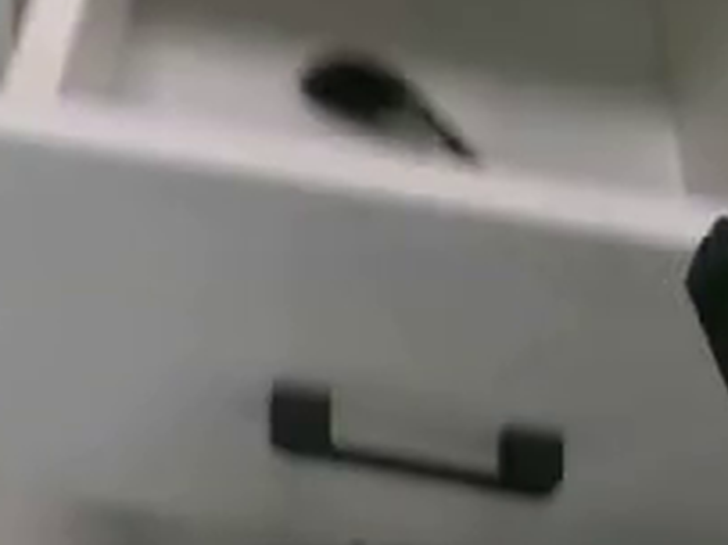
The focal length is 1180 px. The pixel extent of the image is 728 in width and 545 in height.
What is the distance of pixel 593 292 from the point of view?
0.36 metres

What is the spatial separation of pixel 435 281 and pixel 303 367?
2.47 inches

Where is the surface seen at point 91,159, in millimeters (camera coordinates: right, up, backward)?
(-75, 31, -319)

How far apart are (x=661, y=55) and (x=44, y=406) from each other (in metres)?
0.39

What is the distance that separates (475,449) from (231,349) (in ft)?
0.34

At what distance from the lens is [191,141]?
0.32 m

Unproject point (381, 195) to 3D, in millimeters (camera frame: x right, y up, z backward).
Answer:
(4, 21, -330)

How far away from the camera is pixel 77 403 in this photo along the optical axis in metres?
0.42

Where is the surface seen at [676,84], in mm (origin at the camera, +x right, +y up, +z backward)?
(151, 93, -623)

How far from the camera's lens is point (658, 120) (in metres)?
0.62

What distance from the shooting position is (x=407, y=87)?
58.6 cm

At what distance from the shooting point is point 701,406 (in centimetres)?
40.7

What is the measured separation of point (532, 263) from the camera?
0.35m

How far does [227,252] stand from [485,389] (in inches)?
4.26

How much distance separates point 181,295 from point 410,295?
7.1 centimetres

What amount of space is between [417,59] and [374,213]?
0.29 metres

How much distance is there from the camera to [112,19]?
0.50 m

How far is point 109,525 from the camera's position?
2.547ft
